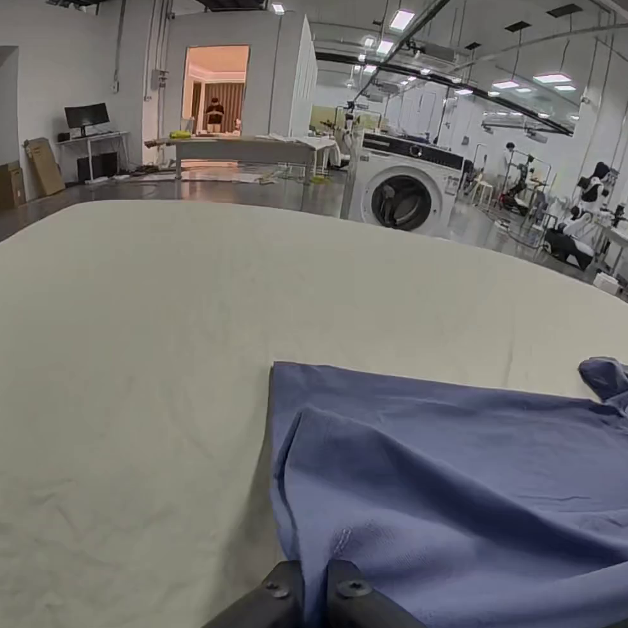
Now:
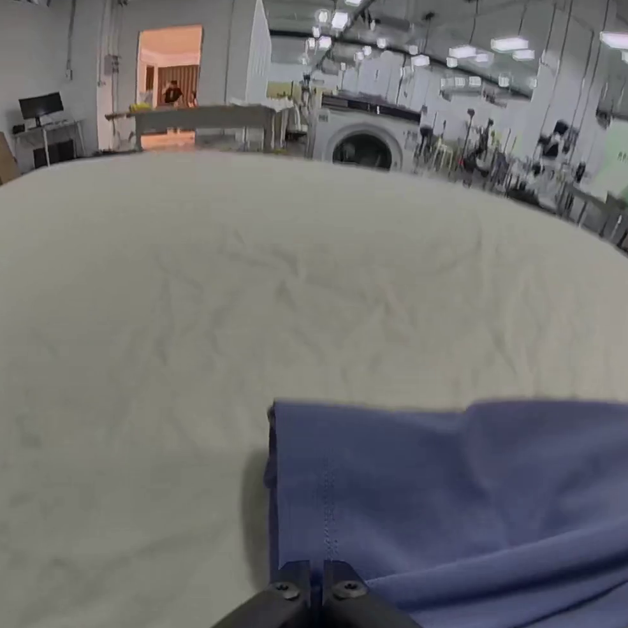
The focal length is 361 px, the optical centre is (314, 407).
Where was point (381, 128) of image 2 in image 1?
[422, 171]
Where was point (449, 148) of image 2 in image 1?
[489, 184]
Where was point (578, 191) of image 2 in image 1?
[615, 235]
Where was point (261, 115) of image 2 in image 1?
[302, 150]
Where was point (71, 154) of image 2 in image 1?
[115, 167]
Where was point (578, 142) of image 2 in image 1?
[617, 183]
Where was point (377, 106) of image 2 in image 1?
[419, 148]
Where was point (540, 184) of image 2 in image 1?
[577, 228]
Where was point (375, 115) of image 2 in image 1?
[416, 157]
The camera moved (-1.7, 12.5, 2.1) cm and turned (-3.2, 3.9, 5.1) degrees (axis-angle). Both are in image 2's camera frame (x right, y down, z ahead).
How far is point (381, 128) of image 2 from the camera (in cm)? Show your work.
In image 1: (422, 171)
Lens distortion: too large to triangulate
Depth by eye ~ 159.3 cm
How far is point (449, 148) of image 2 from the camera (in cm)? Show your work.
In image 1: (489, 184)
Lens distortion: too large to triangulate
Depth by eye ~ 616.8 cm
